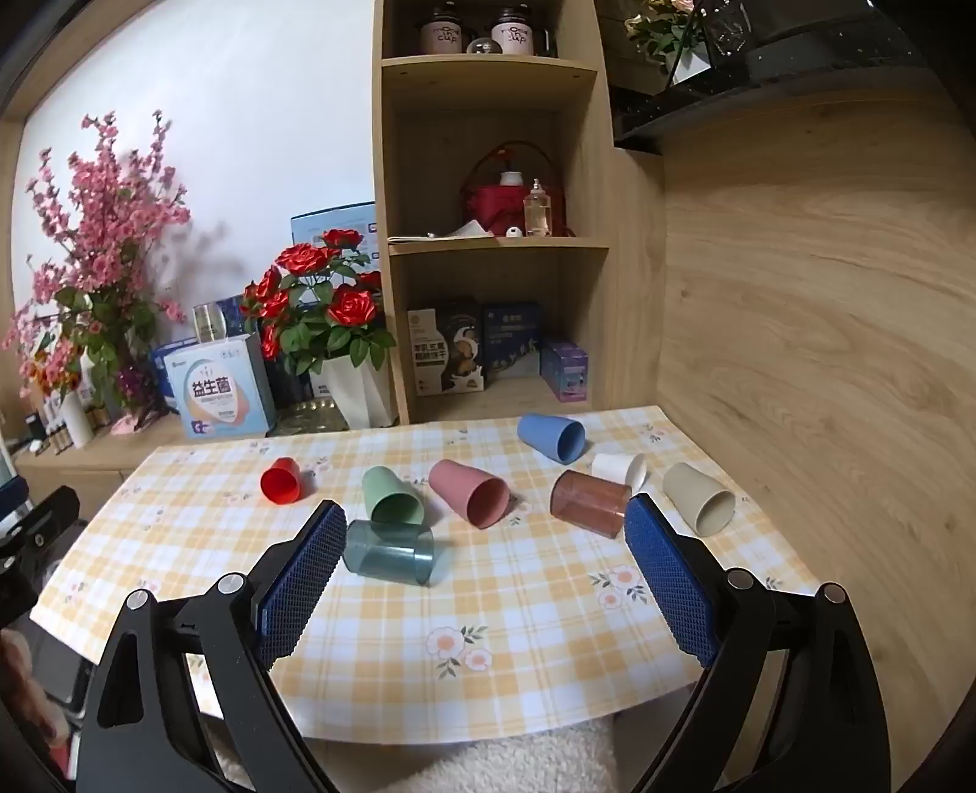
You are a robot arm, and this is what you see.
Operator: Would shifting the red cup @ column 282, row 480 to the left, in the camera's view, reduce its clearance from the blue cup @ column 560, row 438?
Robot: no
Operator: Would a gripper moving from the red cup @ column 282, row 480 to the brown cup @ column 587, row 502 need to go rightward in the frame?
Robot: yes
